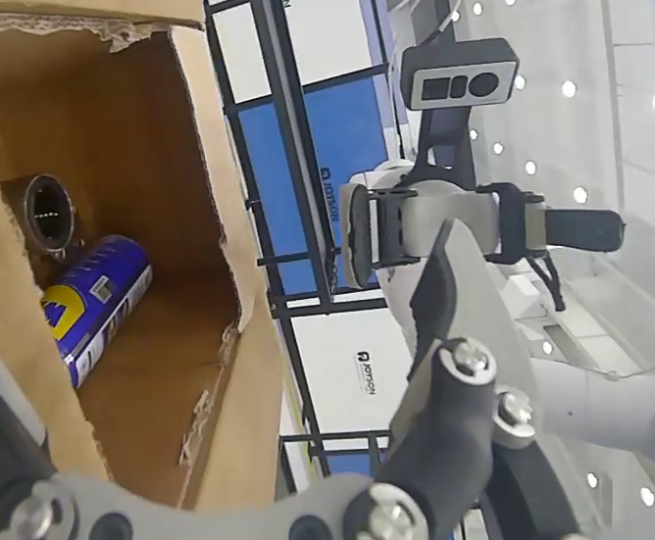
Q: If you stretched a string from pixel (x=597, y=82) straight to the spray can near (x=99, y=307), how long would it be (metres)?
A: 5.89 m.
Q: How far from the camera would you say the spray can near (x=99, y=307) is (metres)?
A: 0.31 m.
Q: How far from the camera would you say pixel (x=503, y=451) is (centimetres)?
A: 9 cm.
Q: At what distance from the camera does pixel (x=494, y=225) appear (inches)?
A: 12 in.
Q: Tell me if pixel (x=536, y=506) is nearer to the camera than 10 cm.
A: Yes.
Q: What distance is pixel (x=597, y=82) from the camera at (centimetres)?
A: 510 cm.
